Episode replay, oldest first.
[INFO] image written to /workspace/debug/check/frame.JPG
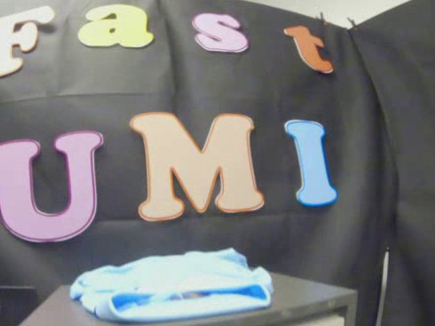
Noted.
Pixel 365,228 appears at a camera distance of 107.7 centimeters.
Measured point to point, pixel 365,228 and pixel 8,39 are 142.6 centimeters apart.
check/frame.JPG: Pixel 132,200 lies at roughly 80.5 centimeters from the camera.
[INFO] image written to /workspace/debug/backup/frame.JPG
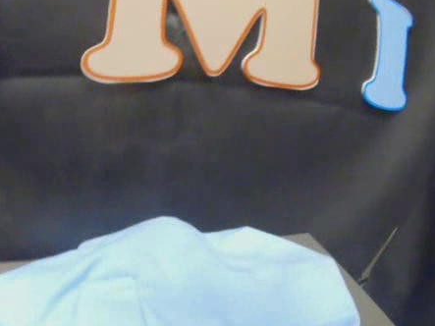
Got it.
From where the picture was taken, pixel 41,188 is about 44.9 centimeters away.
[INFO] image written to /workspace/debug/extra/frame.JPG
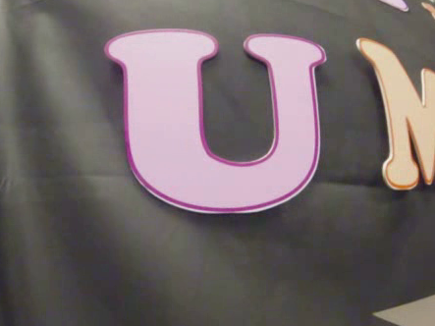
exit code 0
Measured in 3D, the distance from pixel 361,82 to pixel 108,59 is 37.2 centimeters.
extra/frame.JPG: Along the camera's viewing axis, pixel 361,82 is 46.5 centimeters out.
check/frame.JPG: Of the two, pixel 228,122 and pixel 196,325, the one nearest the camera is pixel 196,325.
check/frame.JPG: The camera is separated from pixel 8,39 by 83.0 centimeters.
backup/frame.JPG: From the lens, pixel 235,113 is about 51.4 centimeters away.
